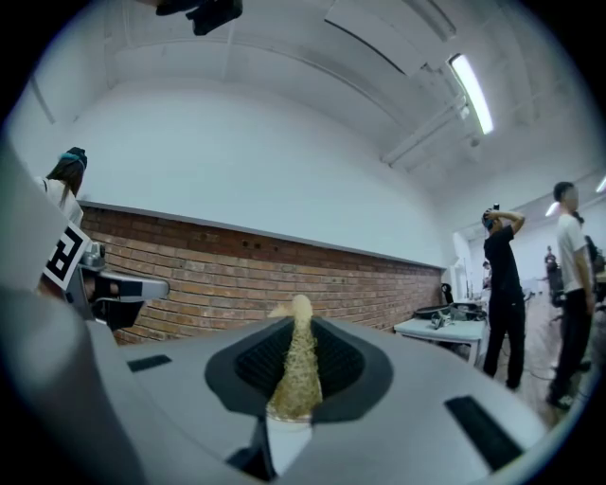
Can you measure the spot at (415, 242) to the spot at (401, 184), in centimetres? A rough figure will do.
89
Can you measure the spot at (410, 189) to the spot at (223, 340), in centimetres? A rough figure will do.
268
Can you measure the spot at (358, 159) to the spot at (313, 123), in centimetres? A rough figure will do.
61
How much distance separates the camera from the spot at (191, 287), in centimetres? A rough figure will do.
63
